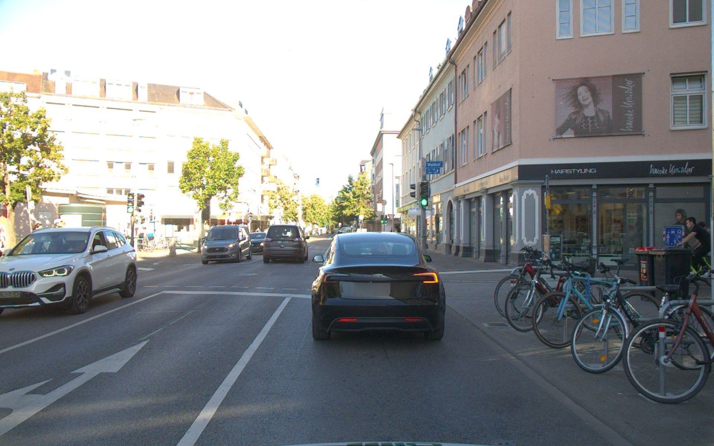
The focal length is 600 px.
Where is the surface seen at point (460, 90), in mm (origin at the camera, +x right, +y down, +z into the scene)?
(5624, -7021, 34409)

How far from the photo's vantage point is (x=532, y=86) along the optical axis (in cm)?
2272

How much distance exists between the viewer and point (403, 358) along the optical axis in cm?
729

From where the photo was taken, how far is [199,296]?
1347 centimetres

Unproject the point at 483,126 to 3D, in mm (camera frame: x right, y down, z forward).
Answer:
(5795, -4245, 28895)

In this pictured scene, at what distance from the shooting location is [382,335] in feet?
27.3

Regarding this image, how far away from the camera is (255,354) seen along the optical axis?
7357 mm

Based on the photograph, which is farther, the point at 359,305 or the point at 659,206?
the point at 659,206

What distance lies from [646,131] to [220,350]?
18845mm

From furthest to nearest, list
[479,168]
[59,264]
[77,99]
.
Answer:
[77,99] → [479,168] → [59,264]

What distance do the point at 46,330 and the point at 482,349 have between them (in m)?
6.80

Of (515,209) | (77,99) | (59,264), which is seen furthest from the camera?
(77,99)

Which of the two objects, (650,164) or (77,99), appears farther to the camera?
(77,99)

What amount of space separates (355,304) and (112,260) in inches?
290

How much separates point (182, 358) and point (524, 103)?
61.2ft

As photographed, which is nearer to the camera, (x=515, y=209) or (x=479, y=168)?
(x=515, y=209)

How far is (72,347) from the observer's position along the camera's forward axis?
26.2 ft

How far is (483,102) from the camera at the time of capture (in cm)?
2858

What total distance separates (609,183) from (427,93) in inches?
939

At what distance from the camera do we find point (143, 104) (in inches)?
2988

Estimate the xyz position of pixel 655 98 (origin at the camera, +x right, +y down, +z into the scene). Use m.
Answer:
(10.42, -4.10, 21.35)

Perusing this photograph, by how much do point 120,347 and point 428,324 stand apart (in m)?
4.00

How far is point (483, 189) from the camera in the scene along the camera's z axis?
2793 cm
